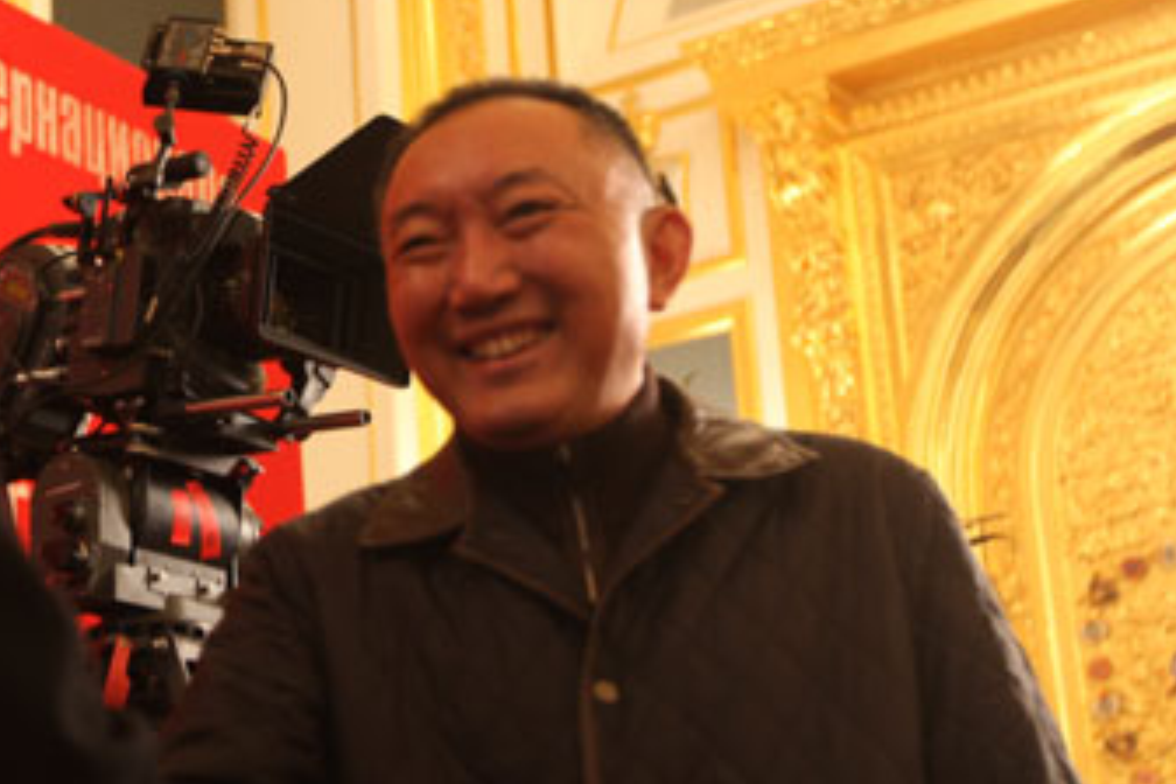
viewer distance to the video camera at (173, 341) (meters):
2.83
